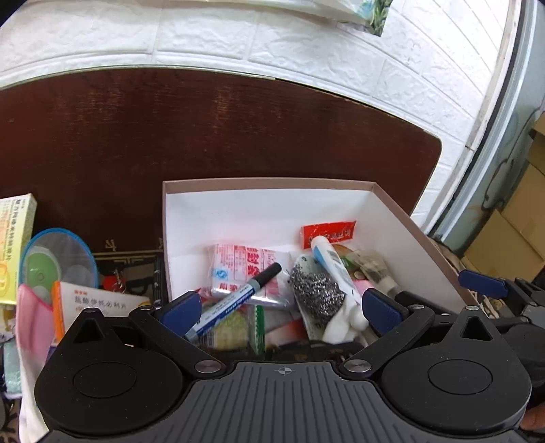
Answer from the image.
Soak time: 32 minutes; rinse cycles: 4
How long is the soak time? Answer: The soak time is 32 minutes.
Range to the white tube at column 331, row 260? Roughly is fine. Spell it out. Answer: thirty centimetres
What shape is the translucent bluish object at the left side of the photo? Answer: Round
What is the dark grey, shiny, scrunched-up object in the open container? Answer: It looks like a steel scourer.
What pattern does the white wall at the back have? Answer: A brick pattern
